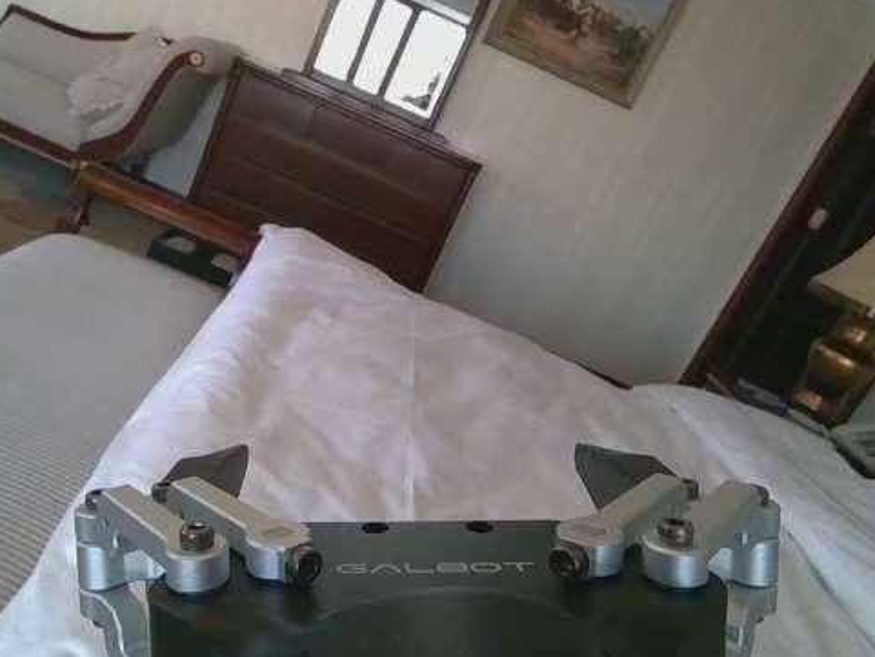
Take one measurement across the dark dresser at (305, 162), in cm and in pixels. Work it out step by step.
Real size ≈ 112.4 cm
Edge pixels: (216, 129), (454, 218)
Size in pixels = √((454 - 216)² + (218 - 129)²) = 254 px
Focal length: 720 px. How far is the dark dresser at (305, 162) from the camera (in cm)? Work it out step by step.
Distance from the camera = focal length × real size / size in pixels = 720 × 112.4 / 254 = 318.6 cm
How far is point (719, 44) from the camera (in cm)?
343.0
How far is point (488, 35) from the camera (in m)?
3.440
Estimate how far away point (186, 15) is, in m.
3.449
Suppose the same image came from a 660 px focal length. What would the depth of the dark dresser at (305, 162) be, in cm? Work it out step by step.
Distance from the camera = focal length × real size / size in pixels = 660 × 112.4 / 254 = 292.1 cm
